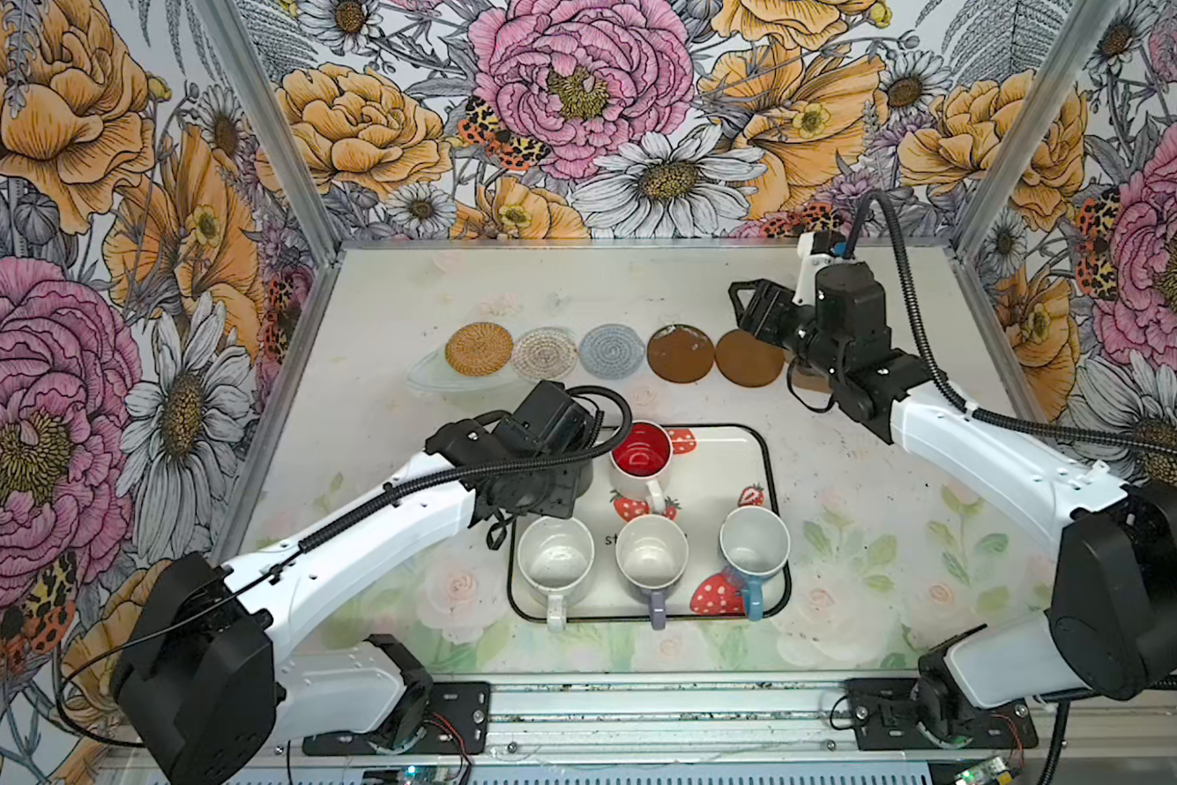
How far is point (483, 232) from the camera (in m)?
1.278
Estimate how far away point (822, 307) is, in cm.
68.1
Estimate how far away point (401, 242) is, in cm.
130.1
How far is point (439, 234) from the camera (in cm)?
128.2
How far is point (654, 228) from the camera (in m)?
1.277
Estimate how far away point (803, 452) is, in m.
0.975
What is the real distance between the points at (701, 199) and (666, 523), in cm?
62.2
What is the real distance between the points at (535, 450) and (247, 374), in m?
0.629
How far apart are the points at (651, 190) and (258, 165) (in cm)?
64.3
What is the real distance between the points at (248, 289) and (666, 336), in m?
0.654
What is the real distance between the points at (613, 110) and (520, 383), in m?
0.459
